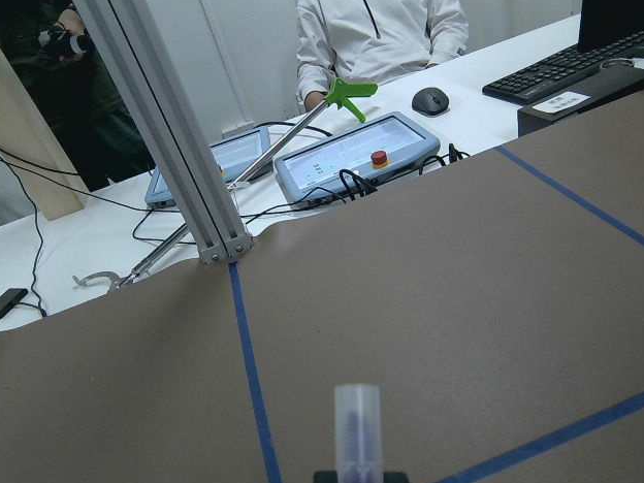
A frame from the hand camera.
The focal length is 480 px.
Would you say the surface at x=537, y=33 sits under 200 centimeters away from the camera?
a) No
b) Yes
b
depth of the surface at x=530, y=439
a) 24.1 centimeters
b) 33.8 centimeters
b
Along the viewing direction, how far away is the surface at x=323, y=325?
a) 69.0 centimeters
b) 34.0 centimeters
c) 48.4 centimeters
c
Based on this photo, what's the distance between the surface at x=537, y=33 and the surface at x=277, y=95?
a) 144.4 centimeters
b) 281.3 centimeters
a
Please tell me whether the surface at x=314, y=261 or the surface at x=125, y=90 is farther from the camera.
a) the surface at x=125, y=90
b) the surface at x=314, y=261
b
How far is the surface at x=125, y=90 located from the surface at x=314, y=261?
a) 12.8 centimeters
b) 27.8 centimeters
b
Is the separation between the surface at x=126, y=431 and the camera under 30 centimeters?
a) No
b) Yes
a
